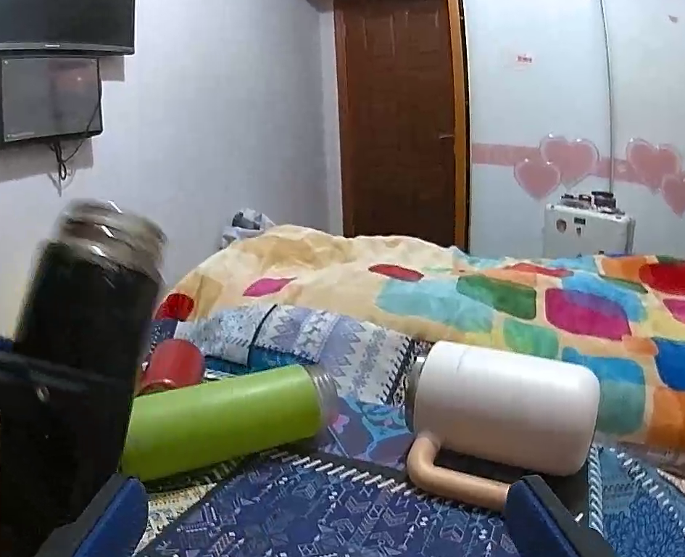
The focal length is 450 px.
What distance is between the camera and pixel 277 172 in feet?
8.260

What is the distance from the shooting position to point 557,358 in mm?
589

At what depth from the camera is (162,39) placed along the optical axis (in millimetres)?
1602

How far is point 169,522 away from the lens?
9.86 inches

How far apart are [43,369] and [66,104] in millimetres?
1444

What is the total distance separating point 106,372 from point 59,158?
145.7 centimetres

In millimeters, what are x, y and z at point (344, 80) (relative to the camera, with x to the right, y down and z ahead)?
(25, -1374, 2879)

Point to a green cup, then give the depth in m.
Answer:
[222, 419], 0.307 m

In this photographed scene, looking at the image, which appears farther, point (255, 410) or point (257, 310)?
point (257, 310)

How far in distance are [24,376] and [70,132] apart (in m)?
1.435

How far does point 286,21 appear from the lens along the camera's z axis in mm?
2446

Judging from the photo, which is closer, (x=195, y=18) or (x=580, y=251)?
(x=580, y=251)

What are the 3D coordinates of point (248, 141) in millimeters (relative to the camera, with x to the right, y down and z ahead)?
(-473, -724, 2235)

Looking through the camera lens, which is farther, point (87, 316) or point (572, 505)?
point (572, 505)

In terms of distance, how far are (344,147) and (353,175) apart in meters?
0.203

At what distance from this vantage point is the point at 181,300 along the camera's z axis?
2.920 feet

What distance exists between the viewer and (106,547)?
3.03 inches

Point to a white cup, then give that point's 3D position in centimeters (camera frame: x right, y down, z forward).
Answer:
(504,405), at (11.2, 8.3, 28.3)

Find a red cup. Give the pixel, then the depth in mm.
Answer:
(175,365), 382 mm

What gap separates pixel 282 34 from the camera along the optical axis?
241.2cm

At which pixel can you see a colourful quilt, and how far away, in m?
(591, 328), 0.667 m
